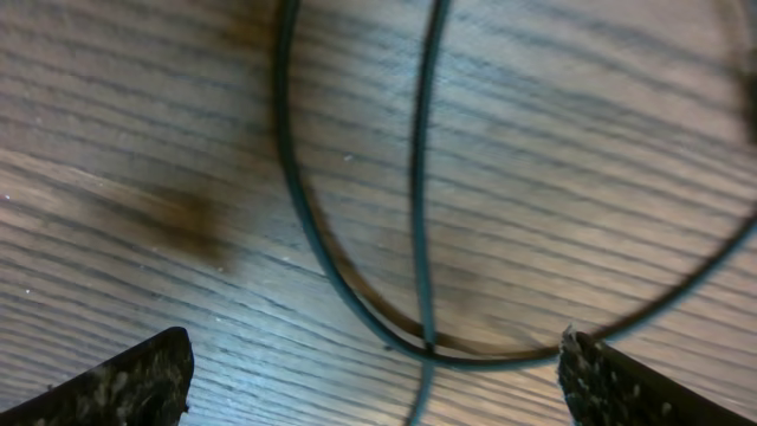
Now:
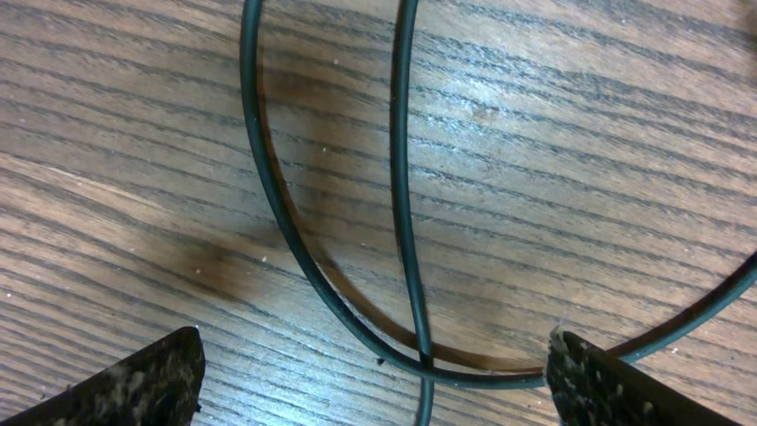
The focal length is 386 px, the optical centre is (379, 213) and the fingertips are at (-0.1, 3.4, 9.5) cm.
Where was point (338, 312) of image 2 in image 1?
[354, 307]
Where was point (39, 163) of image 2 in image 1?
[58, 164]
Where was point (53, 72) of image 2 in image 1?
[73, 72]
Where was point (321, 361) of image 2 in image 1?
[334, 349]
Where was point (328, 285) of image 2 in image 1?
[345, 284]
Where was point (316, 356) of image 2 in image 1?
[330, 345]
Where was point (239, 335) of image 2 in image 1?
[258, 327]
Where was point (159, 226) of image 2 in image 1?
[182, 227]
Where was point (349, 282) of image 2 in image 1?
[364, 279]
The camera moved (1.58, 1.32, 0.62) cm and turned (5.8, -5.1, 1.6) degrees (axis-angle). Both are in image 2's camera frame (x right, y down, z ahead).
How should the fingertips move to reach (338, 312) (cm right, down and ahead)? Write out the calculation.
Match in image 1: (354, 307)
Lens distortion: small
Corrected for the turn = (354, 307) rotated by (-5.8, 5.1, -1.6) degrees = (391, 350)
Parallax in x = 391 - 338 = 53 px
Pixels from centre = 391 - 379 = 12 px
Depth = (focal length · move right - pixels from centre · move ahead) / parallax = (386 · 1.58 - 12 · 0.62) / 53 = (609.88 - 7.44) / 53 = 602.44 / 53 = 11.4 cm
Right of the camera = (x - centre x) · depth / focal length = (338 - 379) · 11.4 / 386 = -1.2 cm
Down from the camera = (y - centre y) · depth / focal length = (312 - 213) · 11.4 / 386 = 2.9 cm
Offset = (right, down, depth) - fingertips = (-1.2, 2.9, 11.4) - (-0.1, 3.4, 9.5) = (-1.1, -0.5, 1.9) cm
Would closing now pinch that exact spot? no
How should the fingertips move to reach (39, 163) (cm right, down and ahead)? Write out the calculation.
Match in image 1: (58, 164)
Lens distortion: small
Corrected for the turn = (58, 164) rotated by (-5.8, 5.1, -1.6) degrees = (113, 213)
Parallax in x = 113 - 39 = 74 px
Pixels from centre = 113 - 379 = -266 px
Depth = (focal length · move right - pixels from centre · move ahead) / parallax = (386 · 1.58 - (-266) · 0.62) / 74 = (609.88 - (-164.92)) / 74 = 774.8 / 74 = 10.5 cm
Right of the camera ≈ -9.4 cm
Down from the camera ≈ -1.4 cm
Offset = (right, down, depth) - fingertips = (-9.4, -1.4, 10.5) - (-0.1, 3.4, 9.5) = (-9.3, -4.8, 1.0) cm
Would closing now pinch that exact spot? no
